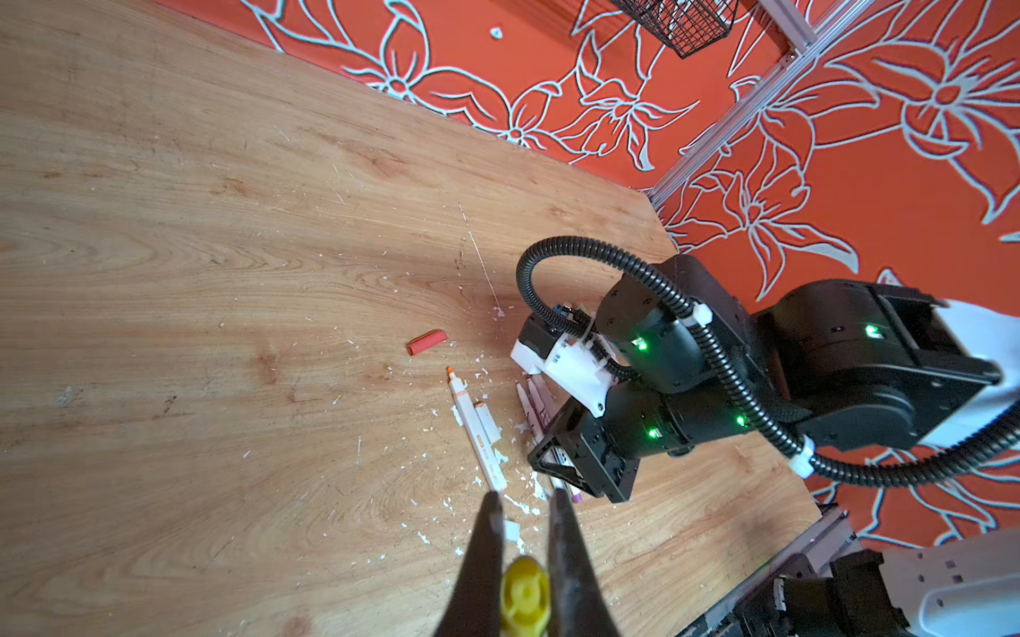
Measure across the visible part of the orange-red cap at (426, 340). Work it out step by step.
Actual size ≈ 4.2 cm
Opposite edges: (407, 350), (445, 332)
Size in pixels = √((445 - 407)² + (350 - 332)²) = 42 px
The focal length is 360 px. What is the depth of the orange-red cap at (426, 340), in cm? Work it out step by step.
Distance from the camera = focal length · actual size / size in pixels = 360 · 4.2 / 42 = 36.0 cm
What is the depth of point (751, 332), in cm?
21.8
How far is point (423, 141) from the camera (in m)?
0.55
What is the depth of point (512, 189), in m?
0.61
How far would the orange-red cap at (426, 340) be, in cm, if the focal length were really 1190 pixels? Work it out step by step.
Distance from the camera = focal length · actual size / size in pixels = 1190 · 4.2 / 42 = 119.0 cm
